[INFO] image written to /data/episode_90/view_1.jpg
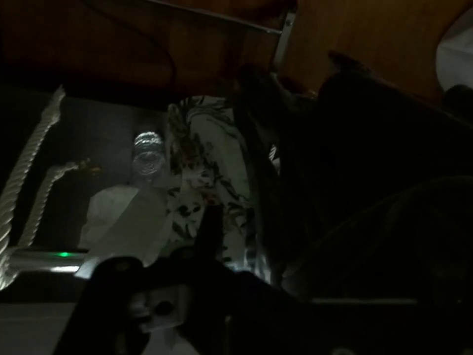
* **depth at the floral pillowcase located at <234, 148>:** 568 mm
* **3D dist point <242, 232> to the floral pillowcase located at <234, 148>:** 153 mm
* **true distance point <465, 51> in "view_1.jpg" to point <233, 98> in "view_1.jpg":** 805 mm
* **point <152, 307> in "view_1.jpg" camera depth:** 112 mm
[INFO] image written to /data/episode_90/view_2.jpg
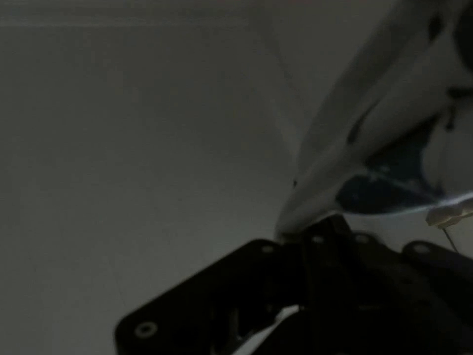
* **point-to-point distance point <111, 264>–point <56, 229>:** 172 mm
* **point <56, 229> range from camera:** 989 mm
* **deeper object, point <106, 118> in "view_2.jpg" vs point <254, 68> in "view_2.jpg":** point <254, 68> in "view_2.jpg"
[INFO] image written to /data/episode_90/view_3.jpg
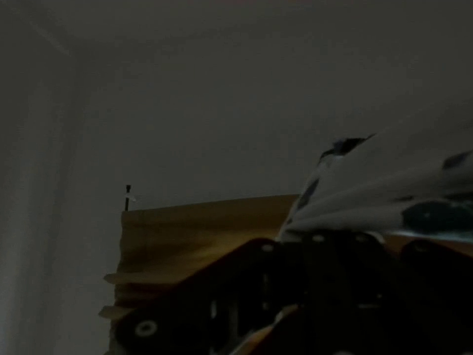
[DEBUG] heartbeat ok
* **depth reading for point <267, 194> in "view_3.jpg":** 1109 mm
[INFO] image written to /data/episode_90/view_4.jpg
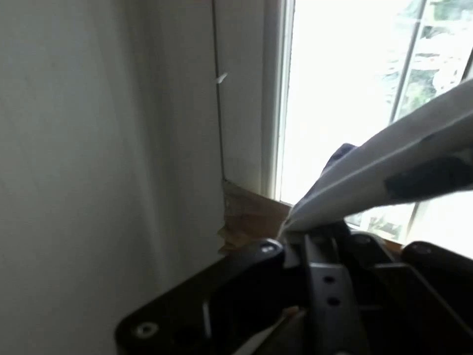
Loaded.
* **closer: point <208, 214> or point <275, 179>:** point <275, 179>
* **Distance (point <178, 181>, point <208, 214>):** 180 mm
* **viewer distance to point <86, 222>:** 1224 mm
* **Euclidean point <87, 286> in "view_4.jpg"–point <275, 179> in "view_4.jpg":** 770 mm
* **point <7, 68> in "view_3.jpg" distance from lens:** 1256 mm
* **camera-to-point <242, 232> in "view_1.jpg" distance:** 471 mm
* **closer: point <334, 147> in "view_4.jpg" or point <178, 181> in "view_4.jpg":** point <334, 147> in "view_4.jpg"
